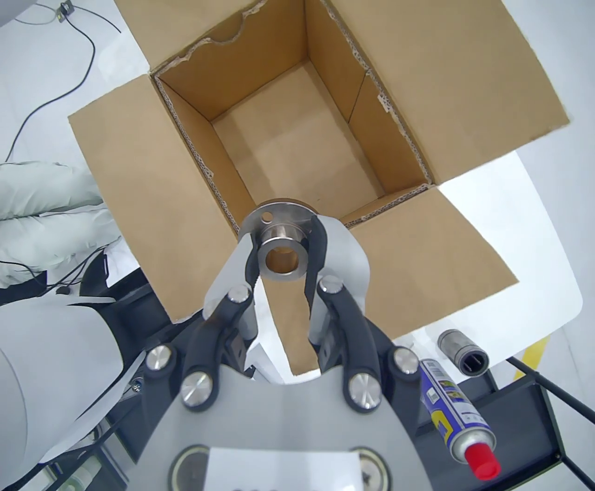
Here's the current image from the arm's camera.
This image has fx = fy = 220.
camera to the point at 233,160 distance pls
Answer in a sentence.

The image puts the point at 233,160 at a depth of 42.8 cm.

How much distance separates the camera from the steel flanged bushing @ 278,240? Answer in a sentence.

From the viewpoint of this photo, the steel flanged bushing @ 278,240 is 11.6 cm away.

How far from the steel flanged bushing @ 278,240 is the point at 362,409? Answer in a sentence.

The direct distance between the point at 362,409 and the steel flanged bushing @ 278,240 works out to 8.0 cm.

Between the steel cylindrical bearing @ 463,351 and the point at 463,278, which is nearer the lens? Answer in a sentence.

From the camera's viewpoint, the closer of the point at 463,278 and the steel cylindrical bearing @ 463,351 is the point at 463,278.

Which is further into the scene, the point at 447,119 or the point at 481,336? Answer in a sentence.

Between the point at 481,336 and the point at 447,119, the one that lies farther from the camera is the point at 481,336.

Estimate the distance from the camera to the point at 498,221. Answer in a sentence.

Looking through the camera, the point at 498,221 is about 37.5 cm away.

So how far away from us is the point at 362,409 in this picture? Answer in a sentence.

The camera is separated from the point at 362,409 by 5.2 cm.

